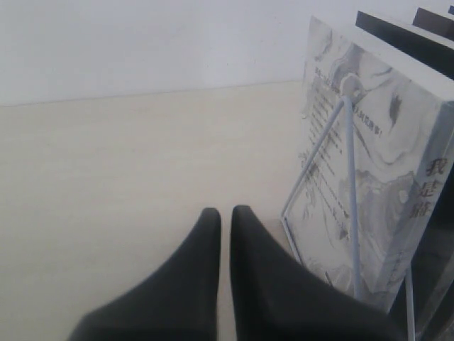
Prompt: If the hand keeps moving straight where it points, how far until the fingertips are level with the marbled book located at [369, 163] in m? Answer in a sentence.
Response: Projected onto the approach axis, the distance from the fingertips to the marbled book located at [369, 163] comes to 0.089 meters.

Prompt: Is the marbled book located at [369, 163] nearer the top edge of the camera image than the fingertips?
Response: Yes.

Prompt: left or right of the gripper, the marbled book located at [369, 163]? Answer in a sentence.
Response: The side of the gripper that the marbled book located at [369, 163] is on is the right.

